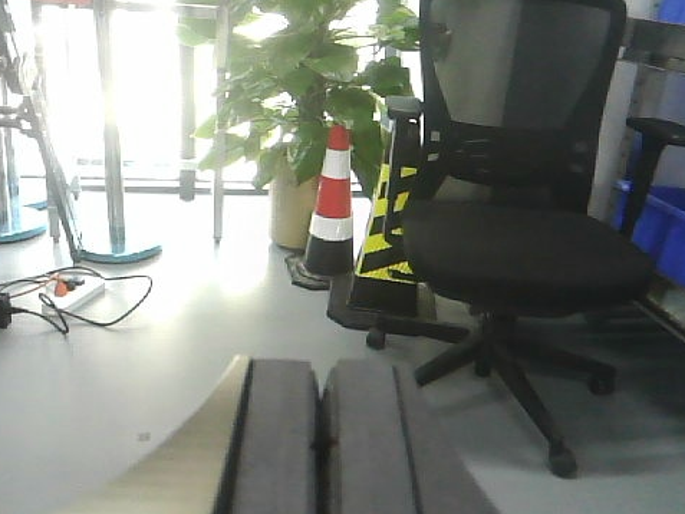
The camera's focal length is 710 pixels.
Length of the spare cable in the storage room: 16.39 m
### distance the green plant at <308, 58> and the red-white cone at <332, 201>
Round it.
Best guess: 0.4 m.

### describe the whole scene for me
It's a bright indoor space with a pale grey floor, with a black office chair on the right and two cones beside it, one red and white with a dark base and one with yellow and black stripes. A leafy potted plant stands behind the cones, and a white power strip with black cables lies on the floor at left. The gripper's two grey fingers show at the bottom, and strong light comes in from the back.

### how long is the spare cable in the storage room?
The spare cable in the storage room is 16.39 m long.

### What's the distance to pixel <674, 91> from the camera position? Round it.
Estimated at 1.9 m.

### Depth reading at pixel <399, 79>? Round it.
That's 2.1 m.

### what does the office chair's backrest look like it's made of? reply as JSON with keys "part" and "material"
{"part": "backrest", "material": "mesh fabric"}

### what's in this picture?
A gripper's view across a grey floor toward a black office chair, two safety cones, a potted plant and a power strip with cables.

